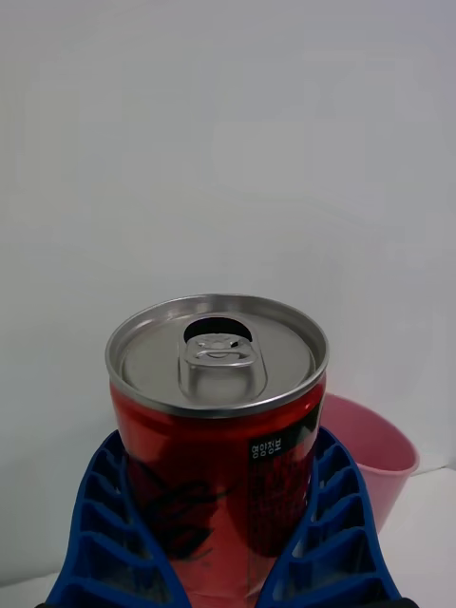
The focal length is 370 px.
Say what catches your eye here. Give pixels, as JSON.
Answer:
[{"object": "can", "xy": [217, 418]}]

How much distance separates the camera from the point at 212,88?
0.329 metres

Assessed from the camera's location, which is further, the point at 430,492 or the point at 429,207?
the point at 430,492

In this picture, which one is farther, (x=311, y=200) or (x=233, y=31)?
(x=311, y=200)

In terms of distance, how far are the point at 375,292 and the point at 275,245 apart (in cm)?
19.5

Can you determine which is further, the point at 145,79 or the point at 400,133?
the point at 400,133

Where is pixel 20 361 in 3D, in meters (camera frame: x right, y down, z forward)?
(-0.181, 0.049, 0.325)

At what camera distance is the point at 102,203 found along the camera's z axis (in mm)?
316

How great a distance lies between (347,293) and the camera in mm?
496

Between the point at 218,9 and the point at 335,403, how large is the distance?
18.48 inches

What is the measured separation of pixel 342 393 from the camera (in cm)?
56.1

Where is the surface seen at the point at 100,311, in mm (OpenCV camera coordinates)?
(-117, 5, 345)

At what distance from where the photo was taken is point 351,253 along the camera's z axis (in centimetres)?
47.6

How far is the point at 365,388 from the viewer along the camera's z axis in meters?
0.585

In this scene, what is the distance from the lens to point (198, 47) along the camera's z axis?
0.313 m

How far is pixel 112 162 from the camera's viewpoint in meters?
0.310

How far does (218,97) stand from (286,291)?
217 millimetres

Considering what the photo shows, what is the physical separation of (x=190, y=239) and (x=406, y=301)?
1.217ft
